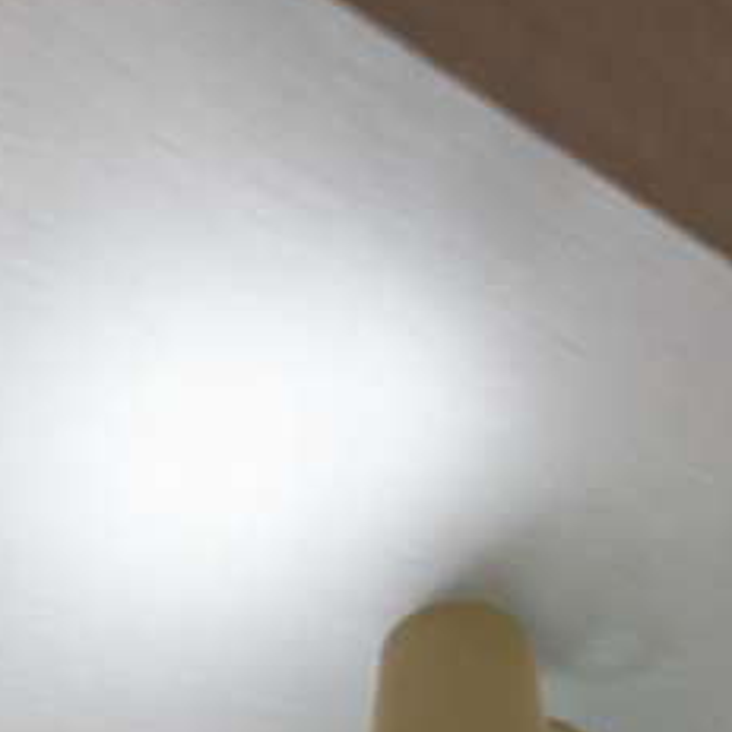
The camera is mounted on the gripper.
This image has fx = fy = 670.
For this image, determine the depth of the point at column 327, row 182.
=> 21.8 centimeters
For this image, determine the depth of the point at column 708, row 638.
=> 24.5 centimeters
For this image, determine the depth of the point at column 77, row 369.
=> 24.1 centimeters
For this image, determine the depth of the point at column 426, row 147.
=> 21.2 centimeters
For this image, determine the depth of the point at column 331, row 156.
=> 21.6 centimeters
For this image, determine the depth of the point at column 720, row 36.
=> 101.2 centimeters
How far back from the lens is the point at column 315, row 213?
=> 22.1 centimeters
